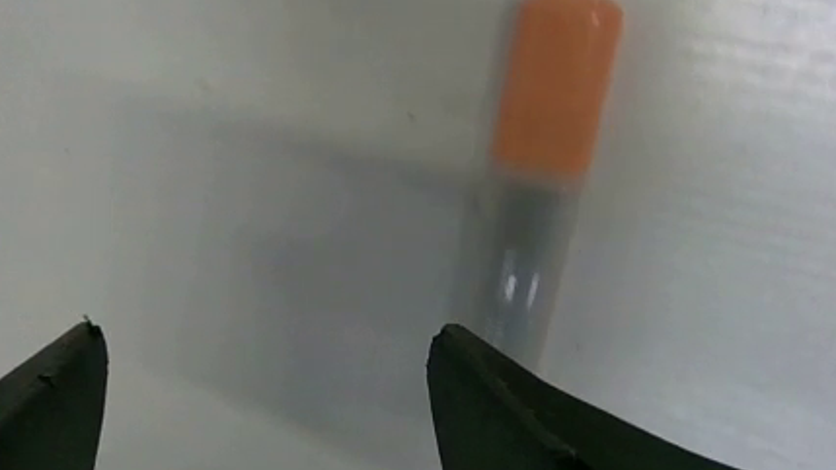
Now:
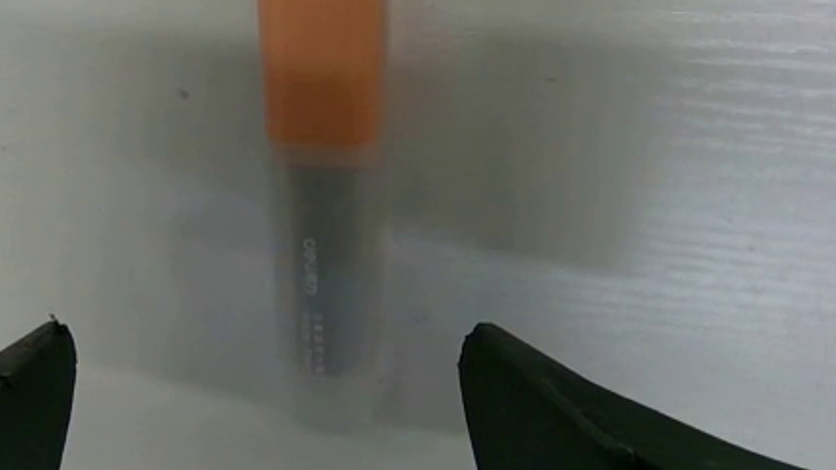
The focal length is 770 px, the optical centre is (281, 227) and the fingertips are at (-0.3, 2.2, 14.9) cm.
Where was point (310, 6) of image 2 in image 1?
[564, 56]
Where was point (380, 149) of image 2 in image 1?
[582, 180]
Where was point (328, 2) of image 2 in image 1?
[579, 56]
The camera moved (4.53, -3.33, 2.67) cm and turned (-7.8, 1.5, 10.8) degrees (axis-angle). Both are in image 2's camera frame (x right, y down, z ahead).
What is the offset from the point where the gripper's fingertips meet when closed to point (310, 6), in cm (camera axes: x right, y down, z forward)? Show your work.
In image 1: (564, 56)
Lens distortion: small
Corrected for the turn = (564, 56) rotated by (7.8, -1.5, -10.8) degrees = (505, -106)
Shift in x = 505 - 310 = 195 px
Pixels from centre = 505 - 281 = 224 px
Depth = (focal length * move right - pixels from centre * move ahead) / shift = (770 * 4.53 - 224 * 2.67) / 195 = (3488.1 - 598.08) / 195 = 2890.02 / 195 = 14.8 cm
Right of the camera = (x - centre x) * depth / focal length = (310 - 281) * 14.8 / 770 = 0.6 cm
Down from the camera = (y - centre y) * depth / focal length = (6 - 227) * 14.8 / 770 = -4.2 cm
Offset = (right, down, depth) - fingertips = (0.6, -4.2, 14.8) - (-0.3, 2.2, 14.9) = (0.9, -6.4, -0.1) cm
Between the fingers? no
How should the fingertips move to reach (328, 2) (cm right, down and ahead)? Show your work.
In image 1: (579, 56)
Lens distortion: small
Corrected for the turn = (579, 56) rotated by (7.8, -1.5, -10.8) degrees = (521, -109)
Shift in x = 521 - 328 = 193 px
Pixels from centre = 521 - 281 = 240 px
Depth = (focal length * move right - pixels from centre * move ahead) / shift = (770 * 4.53 - 240 * 2.67) / 193 = (3488.1 - 640.8) / 193 = 2847.3 / 193 = 14.8 cm
Right of the camera = (x - centre x) * depth / focal length = (328 - 281) * 14.8 / 770 = 0.9 cm
Down from the camera = (y - centre y) * depth / focal length = (2 - 227) * 14.8 / 770 = -4.3 cm
Offset = (right, down, depth) - fingertips = (0.9, -4.3, 14.8) - (-0.3, 2.2, 14.9) = (1.2, -6.5, -0.1) cm
Between the fingers? no
